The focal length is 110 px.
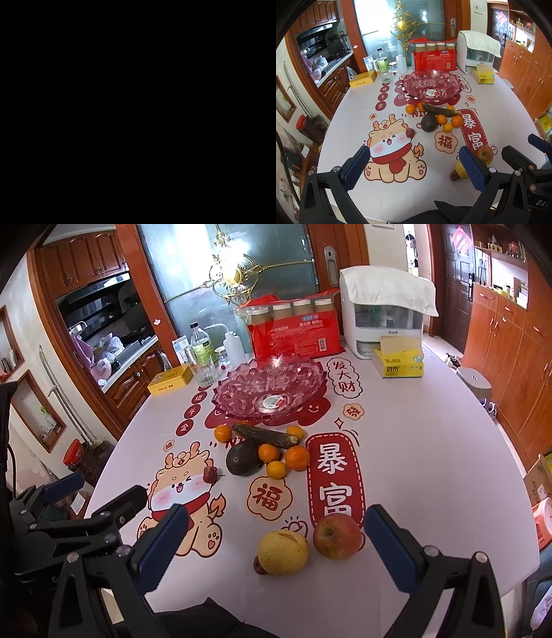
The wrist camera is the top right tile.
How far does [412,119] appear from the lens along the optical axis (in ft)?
1.369

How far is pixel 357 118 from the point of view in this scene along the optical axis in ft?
1.486

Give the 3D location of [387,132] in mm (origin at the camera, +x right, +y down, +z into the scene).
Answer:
(-98, 59, 390)

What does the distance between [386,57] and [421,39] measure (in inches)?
10.08

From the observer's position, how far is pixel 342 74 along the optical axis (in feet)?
4.668

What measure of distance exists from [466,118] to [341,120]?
1.935ft

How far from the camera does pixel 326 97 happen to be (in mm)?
1061

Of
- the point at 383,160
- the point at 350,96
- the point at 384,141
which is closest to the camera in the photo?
the point at 383,160

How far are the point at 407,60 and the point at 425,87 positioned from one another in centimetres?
35.1

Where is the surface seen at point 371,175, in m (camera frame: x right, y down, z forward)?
(-0.138, 0.192, 0.288)

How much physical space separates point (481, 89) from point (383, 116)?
541 millimetres

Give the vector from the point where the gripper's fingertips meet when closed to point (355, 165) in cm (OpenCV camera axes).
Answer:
(-5.0, 0.7, -5.4)

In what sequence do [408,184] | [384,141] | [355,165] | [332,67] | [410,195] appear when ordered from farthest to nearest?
[332,67] → [384,141] → [408,184] → [410,195] → [355,165]

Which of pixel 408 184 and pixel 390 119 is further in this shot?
pixel 390 119

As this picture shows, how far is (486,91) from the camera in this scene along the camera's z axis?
1.587 ft

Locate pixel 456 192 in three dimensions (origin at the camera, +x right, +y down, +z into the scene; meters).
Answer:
(0.125, 0.219, 0.232)

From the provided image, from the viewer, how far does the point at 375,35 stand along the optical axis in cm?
54.5

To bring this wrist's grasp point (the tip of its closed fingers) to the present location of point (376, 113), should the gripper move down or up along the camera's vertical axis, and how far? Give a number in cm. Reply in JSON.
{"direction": "up", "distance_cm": 5.0}

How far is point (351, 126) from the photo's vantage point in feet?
1.400

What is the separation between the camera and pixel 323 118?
1.079 m

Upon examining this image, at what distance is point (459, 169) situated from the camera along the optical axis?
0.230 meters

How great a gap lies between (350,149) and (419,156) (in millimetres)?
271

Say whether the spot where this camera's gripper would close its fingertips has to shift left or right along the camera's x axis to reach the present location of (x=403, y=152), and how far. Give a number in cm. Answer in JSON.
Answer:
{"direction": "left", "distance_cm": 3.1}

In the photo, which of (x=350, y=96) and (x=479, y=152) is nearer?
(x=479, y=152)

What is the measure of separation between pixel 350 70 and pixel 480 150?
210.1 centimetres

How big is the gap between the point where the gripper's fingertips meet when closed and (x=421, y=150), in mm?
217

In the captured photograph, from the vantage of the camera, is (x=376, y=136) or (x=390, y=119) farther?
(x=390, y=119)
